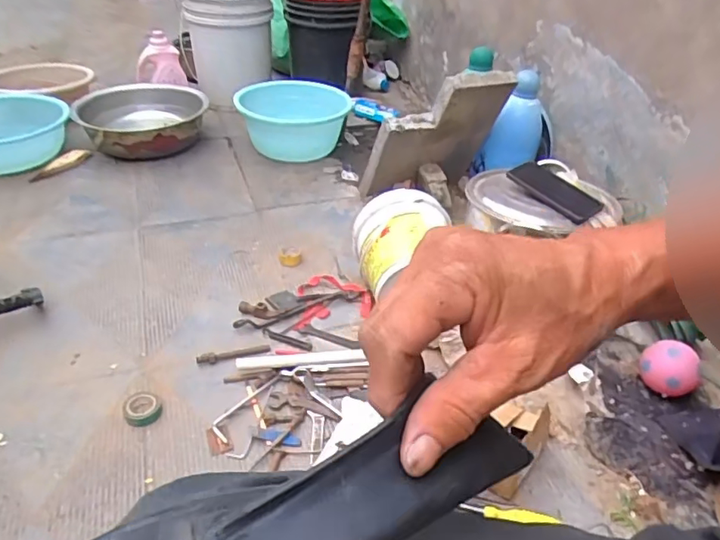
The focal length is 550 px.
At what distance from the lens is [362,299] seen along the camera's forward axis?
110.8 centimetres

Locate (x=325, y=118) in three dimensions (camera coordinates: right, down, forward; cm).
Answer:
(-9.7, -42.7, 154.4)

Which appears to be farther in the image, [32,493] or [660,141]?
[660,141]

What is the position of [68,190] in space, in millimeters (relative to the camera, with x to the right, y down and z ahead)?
(-715, -194, 1344)

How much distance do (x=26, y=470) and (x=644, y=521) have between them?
2.834ft

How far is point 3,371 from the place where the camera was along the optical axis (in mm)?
894

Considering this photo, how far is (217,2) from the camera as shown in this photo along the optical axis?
4.998 ft

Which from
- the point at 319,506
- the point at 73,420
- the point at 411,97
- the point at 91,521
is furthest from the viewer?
the point at 411,97

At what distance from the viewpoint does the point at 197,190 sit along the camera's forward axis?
139.6 centimetres

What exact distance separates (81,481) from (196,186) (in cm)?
82.2

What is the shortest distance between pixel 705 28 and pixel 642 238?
958mm

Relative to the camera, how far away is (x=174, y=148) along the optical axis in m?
1.511

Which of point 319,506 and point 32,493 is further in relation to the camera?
point 32,493

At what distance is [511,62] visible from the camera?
5.249 feet

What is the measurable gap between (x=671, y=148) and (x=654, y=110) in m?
0.091

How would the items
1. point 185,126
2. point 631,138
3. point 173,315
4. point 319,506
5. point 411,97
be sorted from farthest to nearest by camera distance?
point 411,97 > point 185,126 > point 631,138 > point 173,315 > point 319,506

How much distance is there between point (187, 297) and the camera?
109.3cm

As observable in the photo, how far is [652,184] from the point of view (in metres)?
1.165

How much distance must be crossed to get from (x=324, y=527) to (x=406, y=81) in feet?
7.120

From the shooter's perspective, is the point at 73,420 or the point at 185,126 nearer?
the point at 73,420

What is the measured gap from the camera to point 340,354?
3.142 feet

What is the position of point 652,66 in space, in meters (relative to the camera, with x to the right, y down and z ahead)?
(0.582, -0.405, 1.093)

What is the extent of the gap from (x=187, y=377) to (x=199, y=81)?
130.3cm
